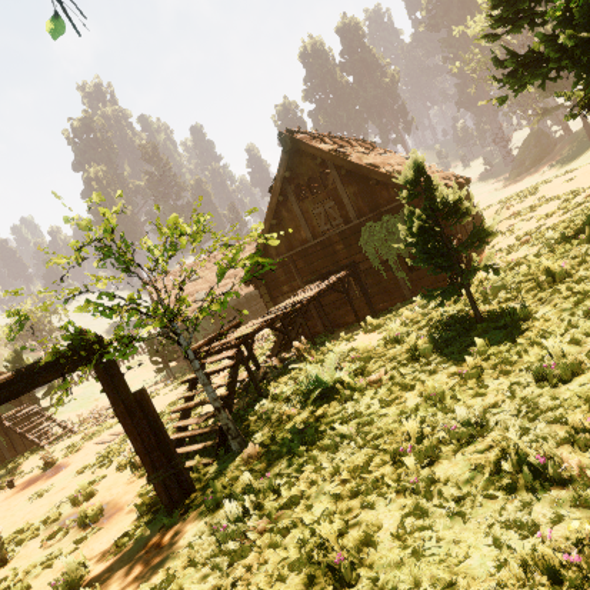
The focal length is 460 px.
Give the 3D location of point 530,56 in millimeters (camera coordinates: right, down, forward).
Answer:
(6017, -6072, 11600)

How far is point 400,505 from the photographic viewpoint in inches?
205

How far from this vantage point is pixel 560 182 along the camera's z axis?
25.4 metres

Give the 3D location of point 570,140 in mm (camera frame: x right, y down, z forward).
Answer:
(32750, -18252, 53746)

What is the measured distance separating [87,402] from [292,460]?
1461 inches

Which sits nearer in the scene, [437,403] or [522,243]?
[437,403]

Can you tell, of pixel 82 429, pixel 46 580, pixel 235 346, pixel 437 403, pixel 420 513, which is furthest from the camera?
pixel 82 429

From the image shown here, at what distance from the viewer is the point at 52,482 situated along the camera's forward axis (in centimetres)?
1499

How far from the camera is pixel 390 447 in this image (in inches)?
233

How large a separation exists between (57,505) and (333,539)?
10561mm

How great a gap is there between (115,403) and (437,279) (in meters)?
12.6

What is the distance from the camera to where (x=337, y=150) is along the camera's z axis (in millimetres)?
17863

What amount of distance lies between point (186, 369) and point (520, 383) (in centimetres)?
3210

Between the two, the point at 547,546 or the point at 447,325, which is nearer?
the point at 547,546

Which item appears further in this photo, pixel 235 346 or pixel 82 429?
pixel 82 429

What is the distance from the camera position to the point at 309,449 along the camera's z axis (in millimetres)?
7291

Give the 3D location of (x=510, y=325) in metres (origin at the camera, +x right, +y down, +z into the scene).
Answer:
(4.06, 0.57, 8.49)

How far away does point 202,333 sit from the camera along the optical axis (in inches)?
1438

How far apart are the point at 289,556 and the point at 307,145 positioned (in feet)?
49.4

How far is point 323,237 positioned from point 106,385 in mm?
11802

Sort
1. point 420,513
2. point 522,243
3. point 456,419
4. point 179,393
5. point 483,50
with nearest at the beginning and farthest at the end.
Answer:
point 420,513
point 456,419
point 522,243
point 179,393
point 483,50

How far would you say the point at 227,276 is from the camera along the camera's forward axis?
3920 cm

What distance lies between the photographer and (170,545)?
6.88 m
